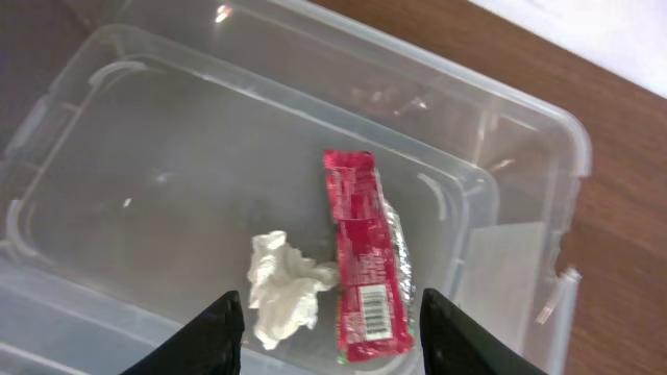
How far into the scene is the red wrapper at (359, 255), counting from the camera? Use millimeters.
About 214 mm

How far into the scene is the white scrap at (281, 292), counting from the camera? Use millimeters.
About 187 mm

How far into the scene is the spot at (98, 50), counting from the camera? Use millimeters.
About 247 mm

How far into the scene is the spot at (187, 46), counting from the camera? Use millimeters.
About 252 mm

